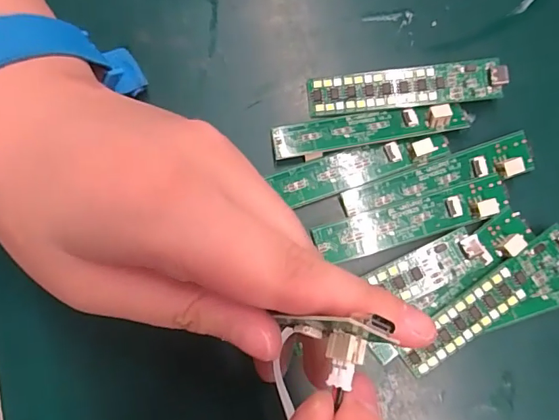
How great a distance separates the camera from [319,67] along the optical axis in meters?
0.213

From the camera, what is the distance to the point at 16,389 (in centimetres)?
18.6

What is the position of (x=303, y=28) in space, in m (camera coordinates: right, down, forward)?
(0.011, -0.084, 0.218)

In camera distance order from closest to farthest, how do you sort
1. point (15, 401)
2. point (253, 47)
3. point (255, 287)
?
point (255, 287) < point (15, 401) < point (253, 47)

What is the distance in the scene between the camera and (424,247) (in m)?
0.192

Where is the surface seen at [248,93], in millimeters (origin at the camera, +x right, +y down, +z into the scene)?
(-14, -53, 213)

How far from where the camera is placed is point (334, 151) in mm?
202

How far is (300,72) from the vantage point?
21.3cm

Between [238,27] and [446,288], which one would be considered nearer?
[446,288]

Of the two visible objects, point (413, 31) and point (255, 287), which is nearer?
point (255, 287)

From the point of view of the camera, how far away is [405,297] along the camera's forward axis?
0.626 ft

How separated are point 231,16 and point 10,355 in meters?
0.172

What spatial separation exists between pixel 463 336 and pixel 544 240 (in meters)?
0.051

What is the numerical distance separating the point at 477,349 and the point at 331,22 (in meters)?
0.157

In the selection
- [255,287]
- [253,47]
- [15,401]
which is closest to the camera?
[255,287]

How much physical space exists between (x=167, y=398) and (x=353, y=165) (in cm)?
12.8

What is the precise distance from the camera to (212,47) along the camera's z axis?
0.707 ft

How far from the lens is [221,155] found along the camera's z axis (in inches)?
4.85

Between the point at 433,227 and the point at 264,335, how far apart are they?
105mm

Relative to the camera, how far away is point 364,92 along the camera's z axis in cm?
20.8

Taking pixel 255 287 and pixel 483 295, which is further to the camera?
pixel 483 295

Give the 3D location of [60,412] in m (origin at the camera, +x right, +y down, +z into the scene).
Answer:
(-0.089, 0.082, 0.190)

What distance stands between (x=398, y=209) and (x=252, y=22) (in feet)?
0.358
